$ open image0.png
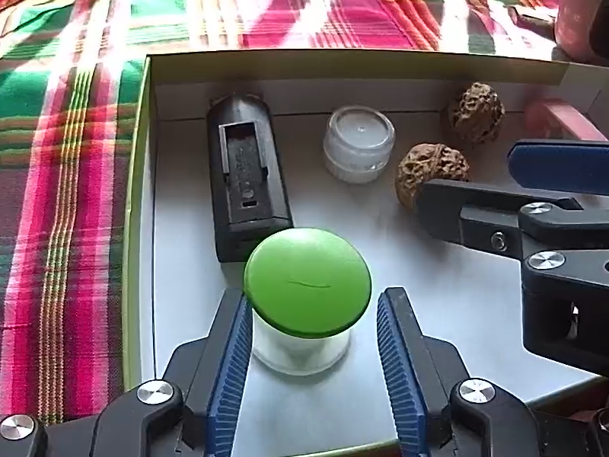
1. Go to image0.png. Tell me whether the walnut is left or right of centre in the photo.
Right
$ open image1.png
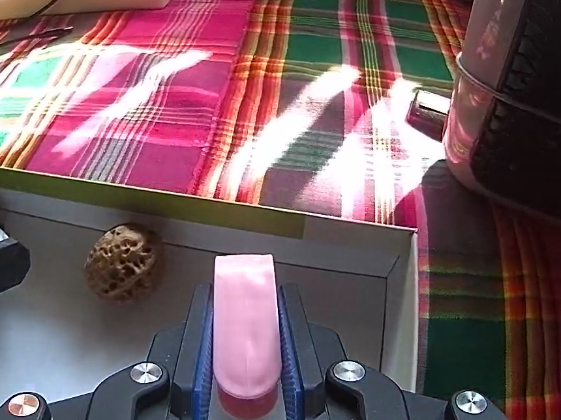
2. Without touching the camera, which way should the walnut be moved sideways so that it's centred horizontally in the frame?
Right
